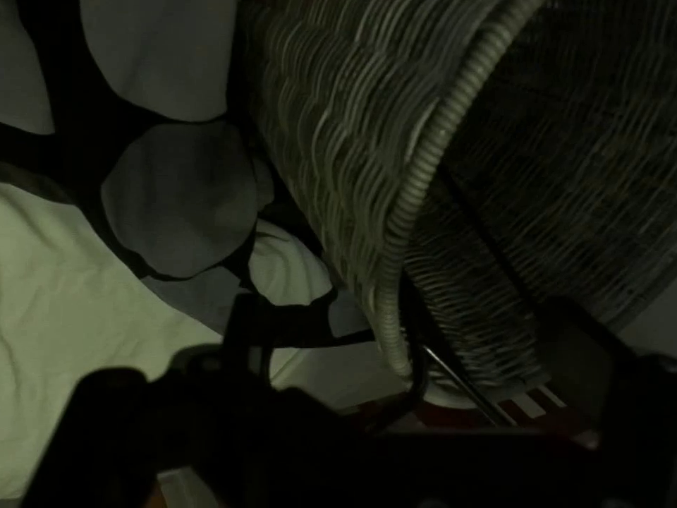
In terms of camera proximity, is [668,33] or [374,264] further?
[668,33]

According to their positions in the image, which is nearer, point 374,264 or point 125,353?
point 374,264

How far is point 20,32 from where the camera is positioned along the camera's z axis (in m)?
0.268

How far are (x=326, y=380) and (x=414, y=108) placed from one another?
57.9 centimetres

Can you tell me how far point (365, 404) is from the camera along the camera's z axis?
2.727 ft

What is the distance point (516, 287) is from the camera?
368 millimetres

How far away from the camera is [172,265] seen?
0.345m

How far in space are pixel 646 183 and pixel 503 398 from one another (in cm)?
17.5

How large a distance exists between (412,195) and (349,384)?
0.616 m

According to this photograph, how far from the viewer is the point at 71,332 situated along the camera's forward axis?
445mm

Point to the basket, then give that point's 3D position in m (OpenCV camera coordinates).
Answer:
[340, 149], at (0.000, -0.045, 0.222)

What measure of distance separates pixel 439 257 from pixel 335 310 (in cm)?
11.6

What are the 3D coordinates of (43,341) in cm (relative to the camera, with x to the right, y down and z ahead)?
(-25.7, 7.6, 43.3)

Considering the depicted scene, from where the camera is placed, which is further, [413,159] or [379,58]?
[379,58]

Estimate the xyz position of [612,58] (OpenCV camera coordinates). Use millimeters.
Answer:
(185, -132, 367)

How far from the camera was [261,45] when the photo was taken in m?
0.311

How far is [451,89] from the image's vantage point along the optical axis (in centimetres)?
16.4

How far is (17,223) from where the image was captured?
14.38 inches
